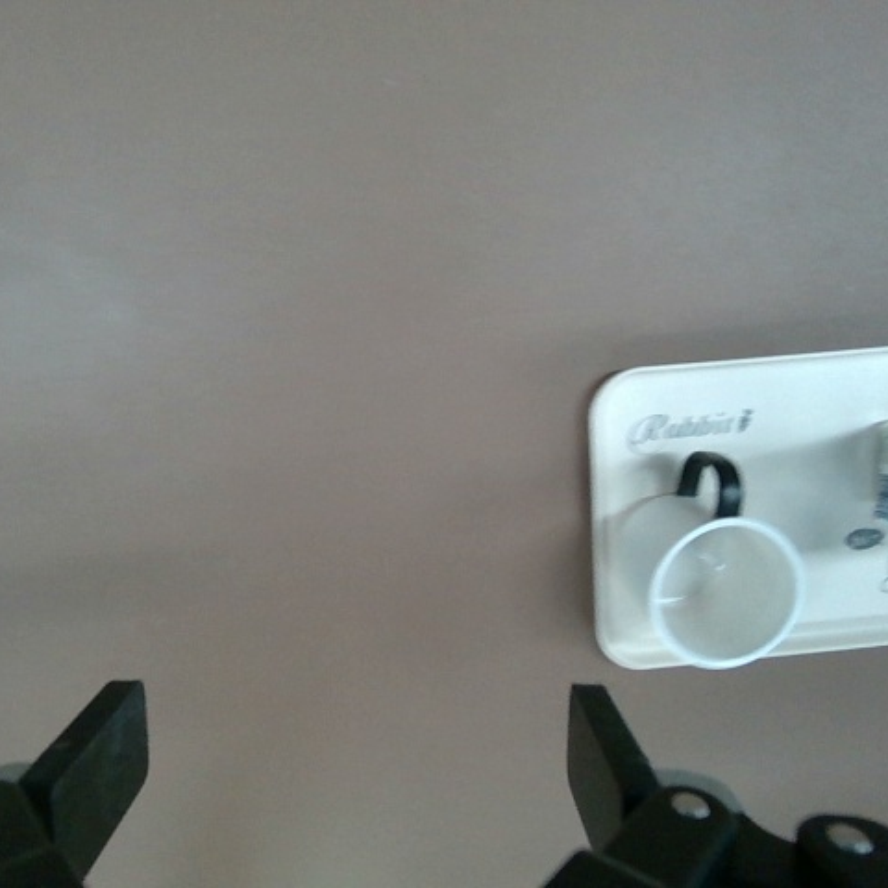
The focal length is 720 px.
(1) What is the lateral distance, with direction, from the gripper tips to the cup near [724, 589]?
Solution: right by 9.5 in
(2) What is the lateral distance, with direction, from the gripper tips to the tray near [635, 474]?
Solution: right by 6.8 in
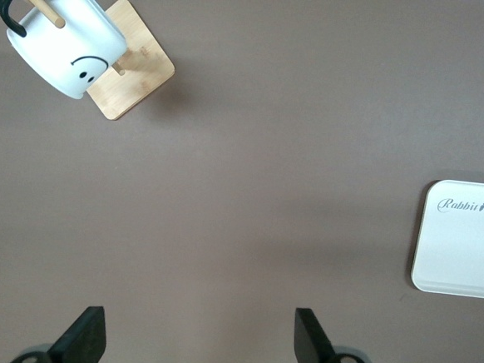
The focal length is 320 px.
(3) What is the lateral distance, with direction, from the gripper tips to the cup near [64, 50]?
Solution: left by 5.5 in
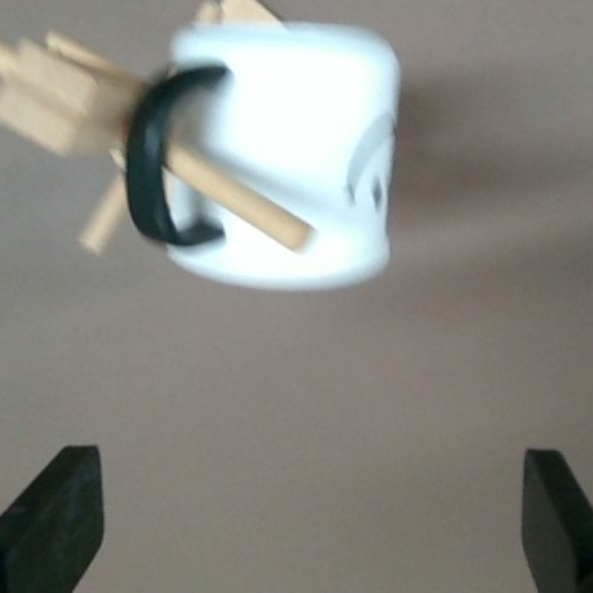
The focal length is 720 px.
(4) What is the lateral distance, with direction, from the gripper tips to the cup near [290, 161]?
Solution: left by 0.5 in
